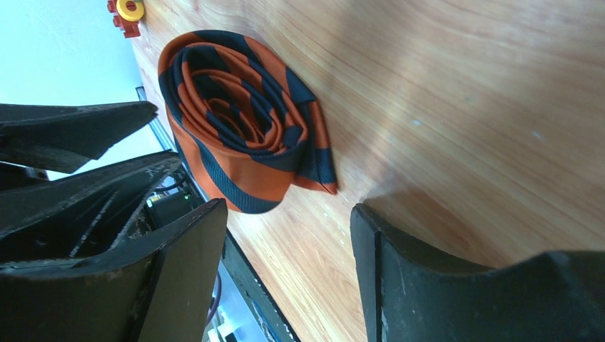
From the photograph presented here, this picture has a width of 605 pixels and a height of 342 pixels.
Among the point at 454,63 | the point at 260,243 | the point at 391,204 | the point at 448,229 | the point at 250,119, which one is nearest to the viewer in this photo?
the point at 454,63

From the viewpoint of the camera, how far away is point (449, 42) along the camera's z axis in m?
0.086

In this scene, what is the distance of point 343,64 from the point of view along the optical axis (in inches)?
4.85

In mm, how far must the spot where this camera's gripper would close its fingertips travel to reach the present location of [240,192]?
25

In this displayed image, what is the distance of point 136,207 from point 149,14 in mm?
260

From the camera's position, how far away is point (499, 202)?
0.091 meters

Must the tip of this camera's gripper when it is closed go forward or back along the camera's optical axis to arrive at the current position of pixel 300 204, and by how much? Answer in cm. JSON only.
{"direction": "forward", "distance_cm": 5.2}

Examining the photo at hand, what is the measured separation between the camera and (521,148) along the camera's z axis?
0.080 meters

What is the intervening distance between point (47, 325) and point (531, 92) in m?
0.110

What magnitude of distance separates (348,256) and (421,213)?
70 mm

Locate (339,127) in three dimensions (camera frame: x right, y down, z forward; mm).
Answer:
(18, -19, 140)

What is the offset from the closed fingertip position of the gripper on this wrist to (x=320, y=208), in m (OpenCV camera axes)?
(0.019, 0.005, 0.033)

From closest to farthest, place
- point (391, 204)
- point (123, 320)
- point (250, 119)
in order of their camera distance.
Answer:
point (123, 320)
point (391, 204)
point (250, 119)

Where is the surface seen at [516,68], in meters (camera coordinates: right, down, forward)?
(0.054, -0.025, 0.075)

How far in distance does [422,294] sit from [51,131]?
0.664ft

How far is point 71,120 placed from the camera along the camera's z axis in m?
0.172

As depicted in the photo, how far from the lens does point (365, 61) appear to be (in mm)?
113

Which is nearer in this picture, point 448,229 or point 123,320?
point 123,320

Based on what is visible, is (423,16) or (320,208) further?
(320,208)

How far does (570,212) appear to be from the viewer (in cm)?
7.7

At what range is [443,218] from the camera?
0.110 meters

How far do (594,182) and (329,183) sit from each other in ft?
0.330

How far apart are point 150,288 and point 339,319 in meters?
0.176

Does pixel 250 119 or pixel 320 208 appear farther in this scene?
pixel 320 208

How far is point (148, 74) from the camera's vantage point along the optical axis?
478 mm

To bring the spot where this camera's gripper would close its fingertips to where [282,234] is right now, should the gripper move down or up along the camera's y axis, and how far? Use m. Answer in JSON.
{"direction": "down", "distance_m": 0.036}

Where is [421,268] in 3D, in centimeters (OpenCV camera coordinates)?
(2.6, 2.1, 6.5)
